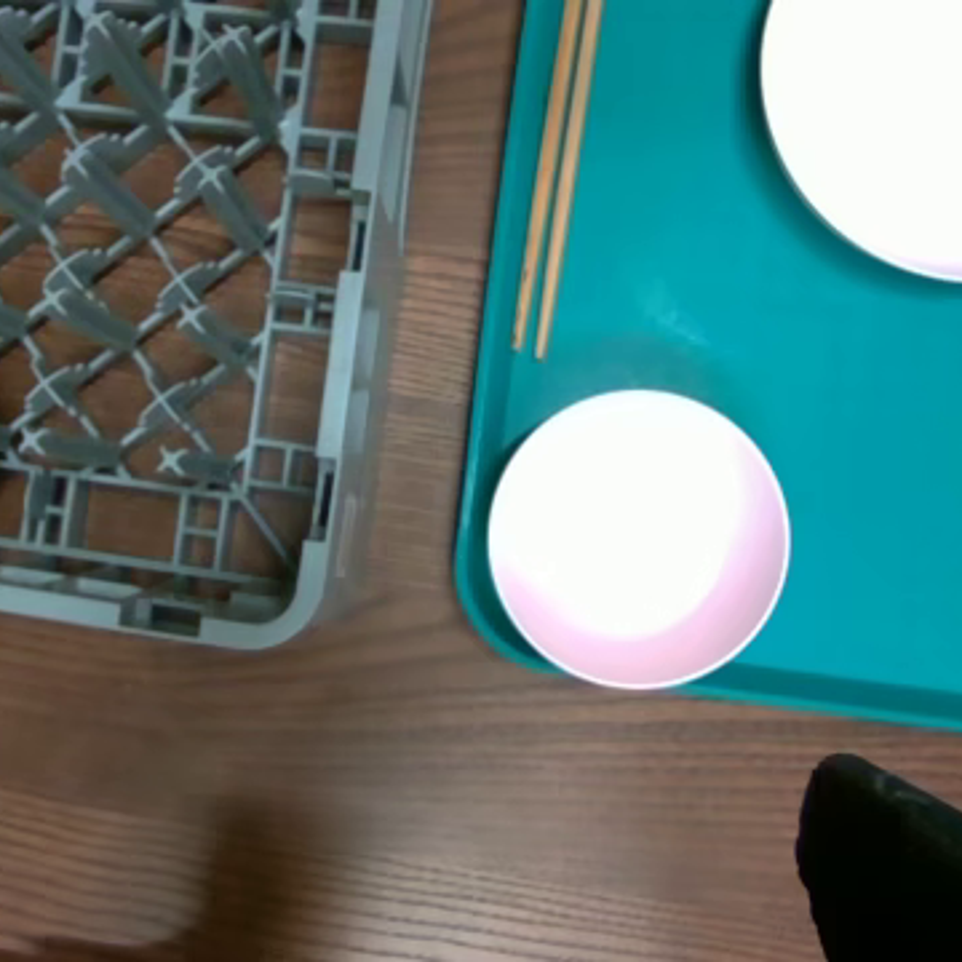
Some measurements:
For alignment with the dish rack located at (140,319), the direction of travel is left.
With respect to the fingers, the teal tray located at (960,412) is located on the right.
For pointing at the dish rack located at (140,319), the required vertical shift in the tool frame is down.
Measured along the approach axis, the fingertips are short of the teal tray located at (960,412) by 29.3 cm.
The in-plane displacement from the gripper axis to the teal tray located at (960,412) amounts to 25.7 cm to the right and 7.1 cm down.
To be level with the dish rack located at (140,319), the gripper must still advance 32.4 cm.
